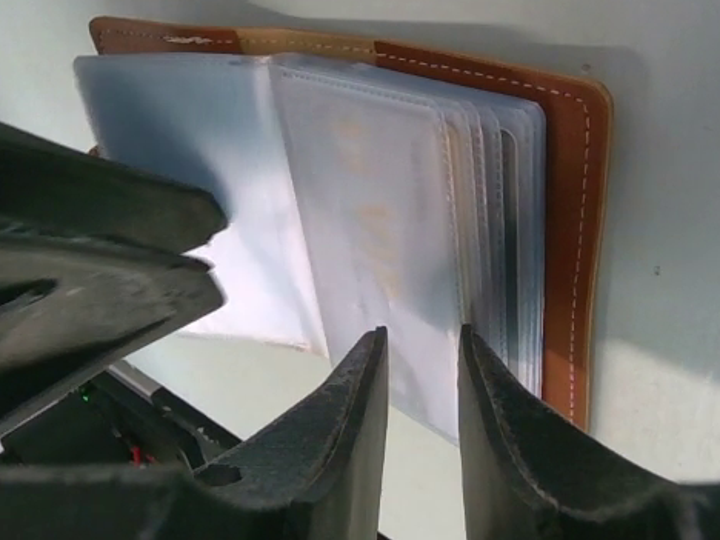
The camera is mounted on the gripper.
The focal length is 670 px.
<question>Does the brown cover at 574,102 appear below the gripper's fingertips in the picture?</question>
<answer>No.</answer>
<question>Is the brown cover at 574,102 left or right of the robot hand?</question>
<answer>Right, no doubt.</answer>
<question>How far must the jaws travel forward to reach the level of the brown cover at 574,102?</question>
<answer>About 0.016 metres, forward only.</answer>
